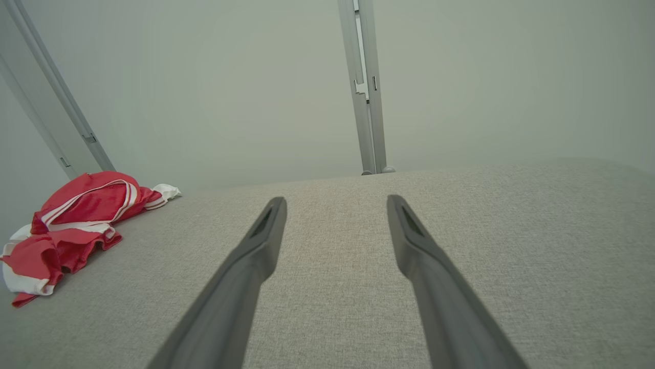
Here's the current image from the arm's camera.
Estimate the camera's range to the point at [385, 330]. around 20.6 centimeters
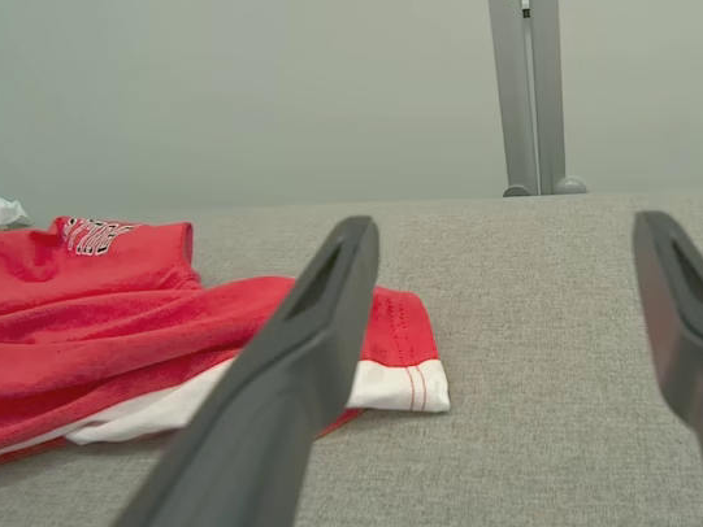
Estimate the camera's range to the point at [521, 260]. around 38.2 centimeters
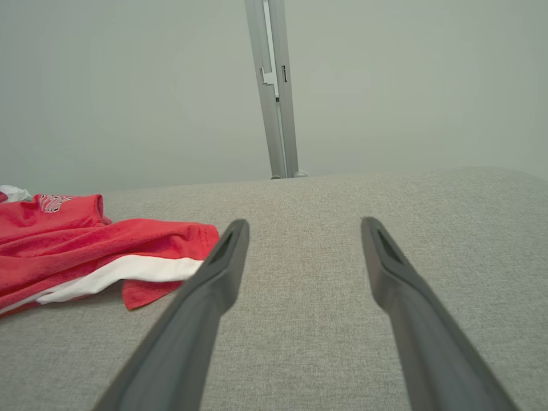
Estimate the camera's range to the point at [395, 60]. around 58.7 centimeters
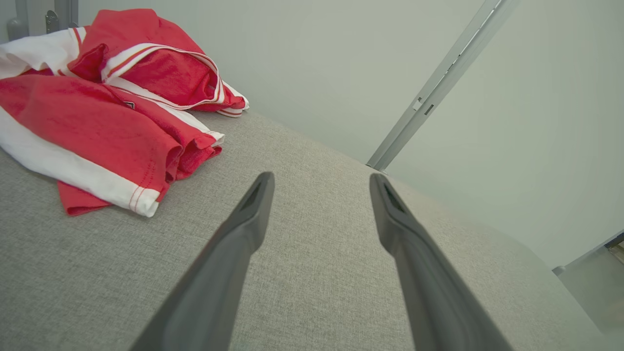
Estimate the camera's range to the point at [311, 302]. around 20.6 centimeters
